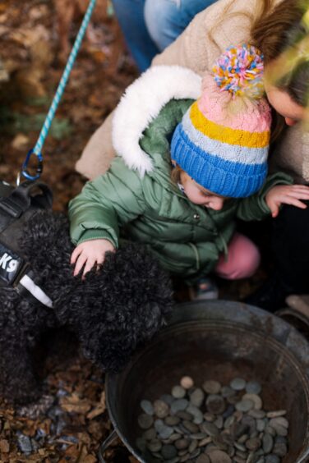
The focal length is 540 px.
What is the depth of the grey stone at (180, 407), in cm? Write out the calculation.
Edge pixels: (170, 409), (188, 401)
Real size ≈ 6.2 cm
Size in the image = √((188 − 170)² + (409 − 401)²) = 20 px
Depth = focal length × real size / size in the image = 540 × 6.2 / 20 = 167.4 cm
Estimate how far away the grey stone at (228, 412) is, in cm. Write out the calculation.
Edge pixels: (233, 405), (224, 419)
Real size ≈ 5.3 cm
Size in the image = √((233 − 224)² + (419 − 405)²) = 17 px
Depth = focal length × real size / size in the image = 540 × 5.3 / 17 = 168.4 cm
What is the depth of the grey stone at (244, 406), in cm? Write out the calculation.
Edge pixels: (235, 406), (253, 405)
Real size ≈ 5.7 cm
Size in the image = √((253 − 235)² + (406 − 405)²) = 18 px
Depth = focal length × real size / size in the image = 540 × 5.7 / 18 = 171.0 cm
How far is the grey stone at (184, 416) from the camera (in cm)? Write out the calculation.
Edge pixels: (176, 413), (192, 419)
Real size ≈ 5.6 cm
Size in the image = √((192 − 176)² + (419 − 413)²) = 17 px
Depth = focal length × real size / size in the image = 540 × 5.6 / 17 = 177.9 cm
